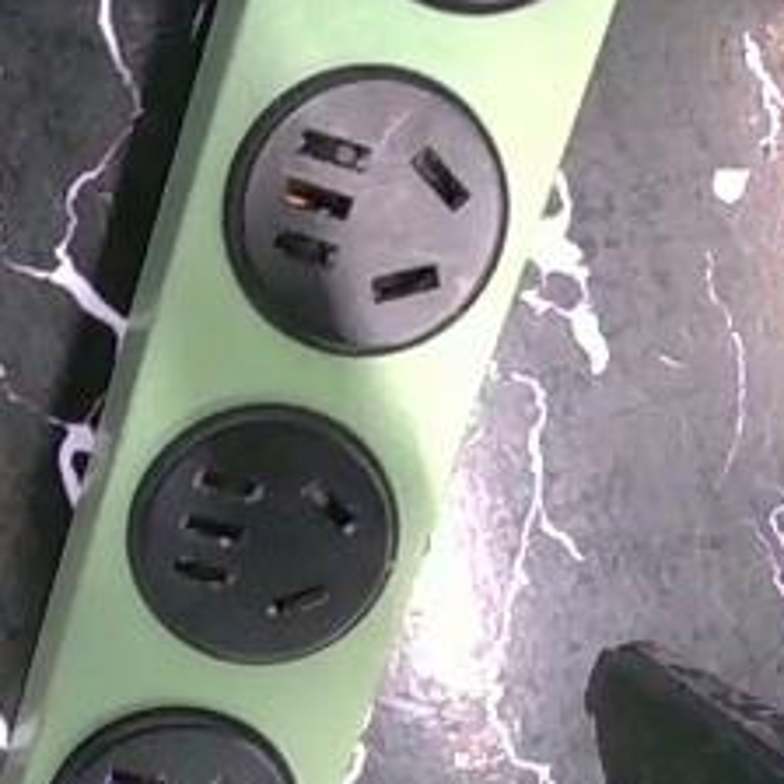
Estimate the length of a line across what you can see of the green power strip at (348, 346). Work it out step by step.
Actual span ≈ 4.7 cm
Edge pixels: (146, 276), (477, 391)
Span in pixels = √((477 - 146)² + (391 - 276)²) = 350 px
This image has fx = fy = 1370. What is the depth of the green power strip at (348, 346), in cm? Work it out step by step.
Distance from the camera = focal length · actual span / span in pixels = 1370 · 4.7 / 350 = 18.4 cm
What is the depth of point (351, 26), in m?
0.168
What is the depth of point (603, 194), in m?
0.215
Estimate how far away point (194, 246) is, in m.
0.174
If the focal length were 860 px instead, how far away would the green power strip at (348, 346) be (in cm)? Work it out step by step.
Distance from the camera = focal length · actual span / span in pixels = 860 · 4.7 / 350 = 11.5 cm
